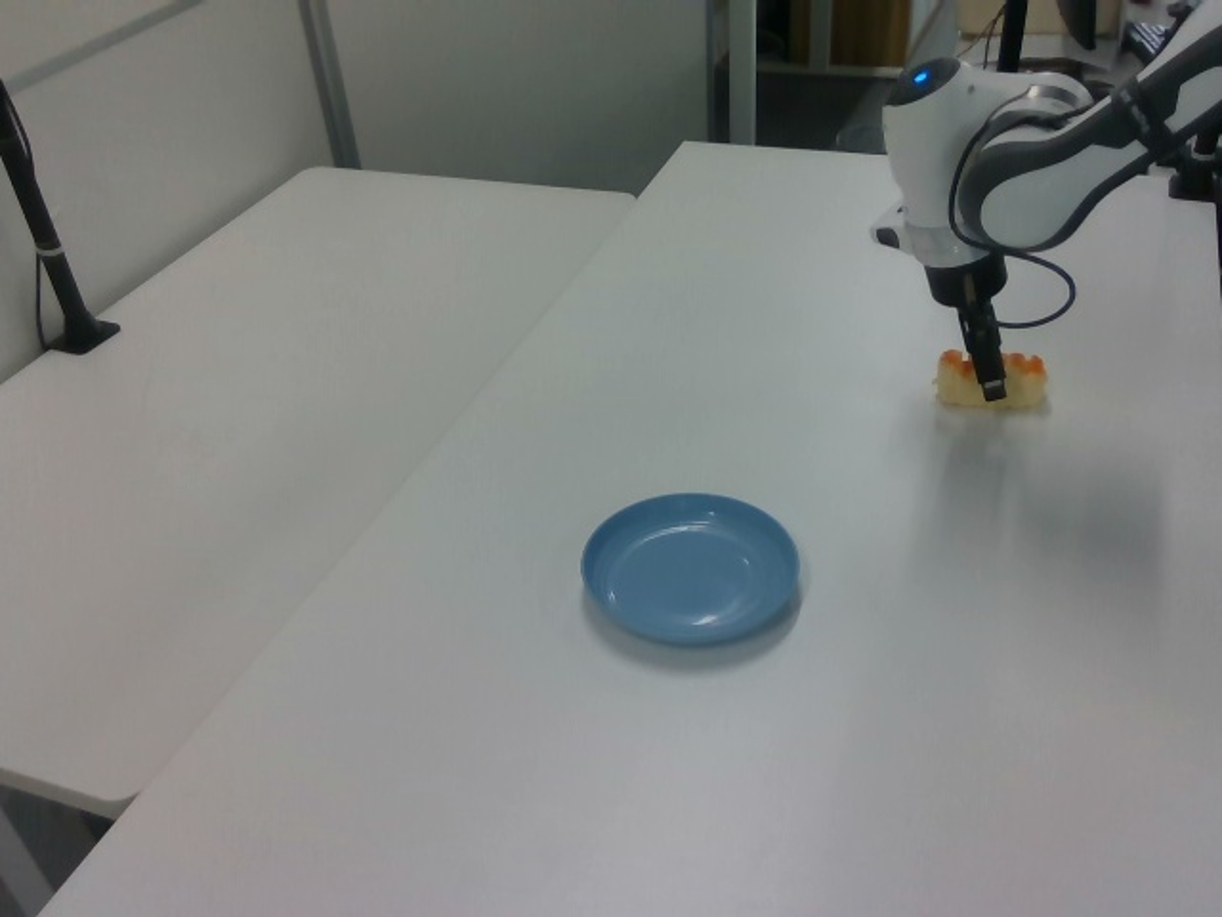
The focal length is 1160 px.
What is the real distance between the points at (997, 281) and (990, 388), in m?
0.114
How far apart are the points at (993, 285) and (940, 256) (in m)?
0.069
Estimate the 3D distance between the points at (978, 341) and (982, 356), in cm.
1.8
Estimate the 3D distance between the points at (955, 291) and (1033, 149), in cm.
22.0
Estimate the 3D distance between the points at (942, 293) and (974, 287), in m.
0.033
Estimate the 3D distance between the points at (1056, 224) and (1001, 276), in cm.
18.7
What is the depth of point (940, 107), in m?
1.013
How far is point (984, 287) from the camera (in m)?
1.134
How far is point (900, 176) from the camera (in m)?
1.075
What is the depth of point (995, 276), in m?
1.133
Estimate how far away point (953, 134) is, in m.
1.027
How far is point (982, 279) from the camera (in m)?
1.128
